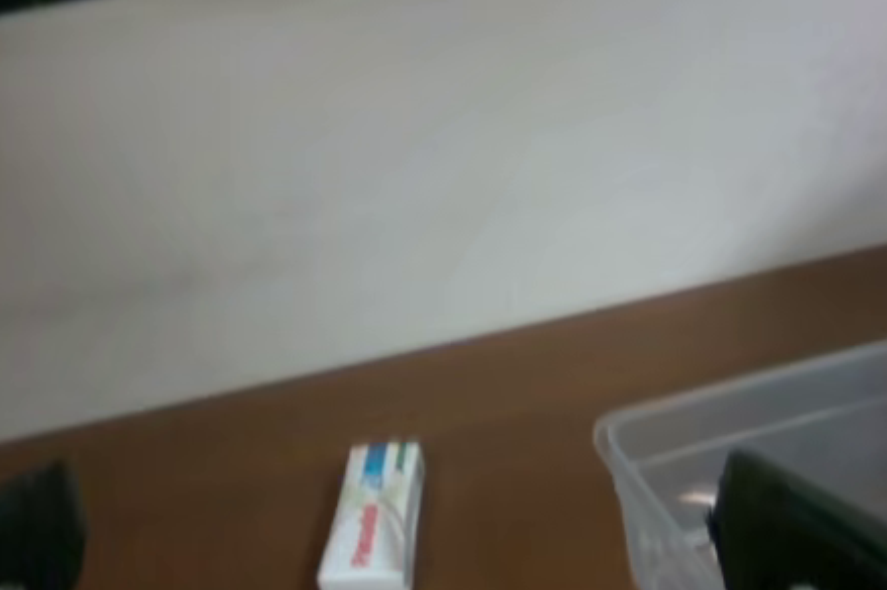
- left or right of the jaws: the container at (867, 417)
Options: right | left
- right
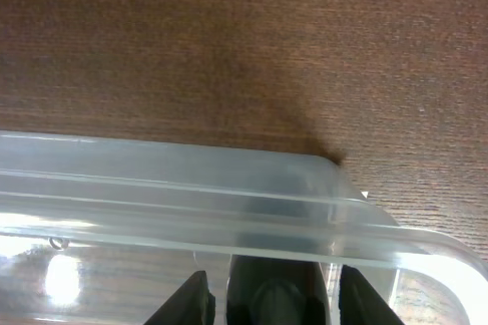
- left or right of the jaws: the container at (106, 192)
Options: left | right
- left
